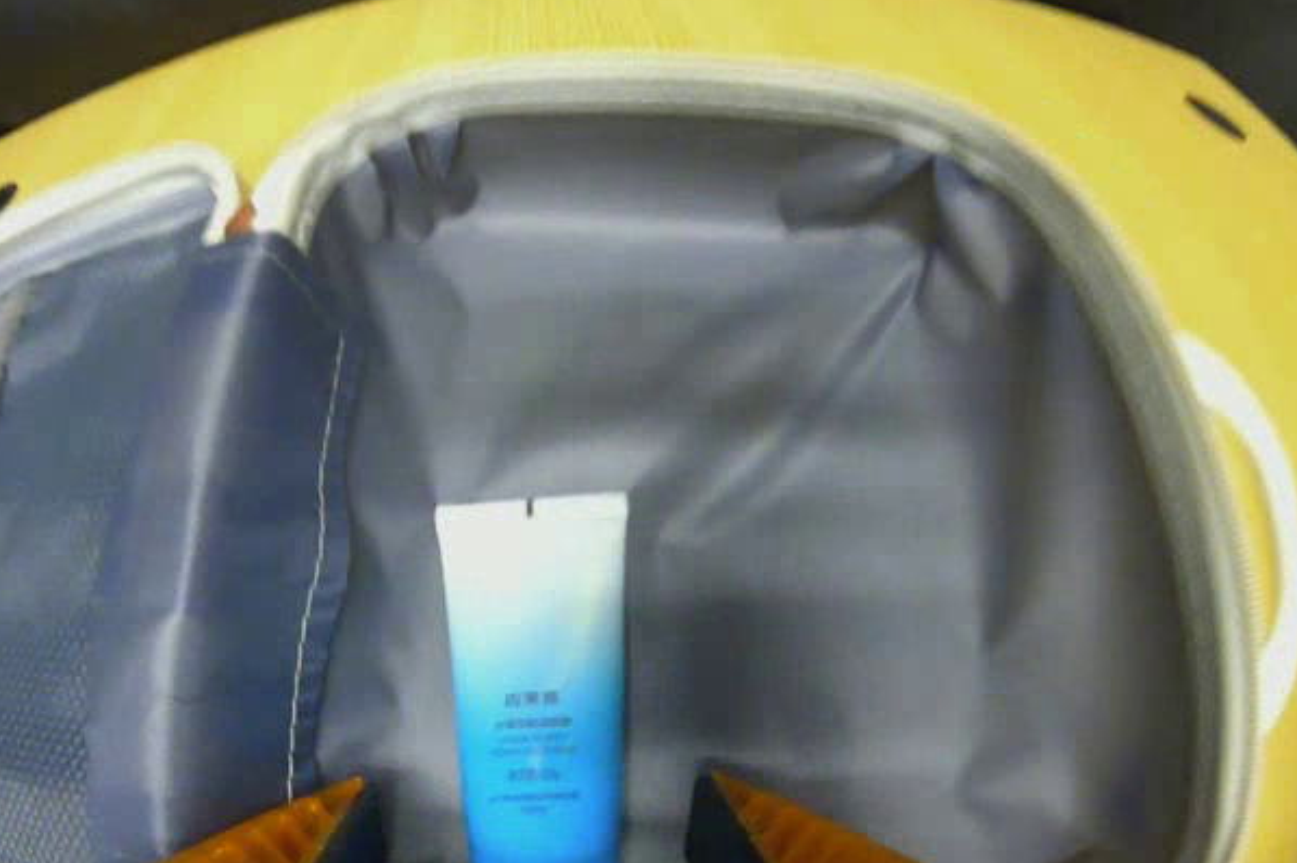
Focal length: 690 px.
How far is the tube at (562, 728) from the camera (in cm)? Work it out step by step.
Actual size ~ 3.1 cm
Opposite edges: (459, 734), (624, 725)
Apparent size = sqrt((624 - 459)**2 + (734 - 725)**2) = 165 px
Depth = focal length * actual size / apparent size = 690 * 3.1 / 165 = 13.0 cm
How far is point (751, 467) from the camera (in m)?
0.172
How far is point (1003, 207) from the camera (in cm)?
14.4
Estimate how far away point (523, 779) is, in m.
0.121
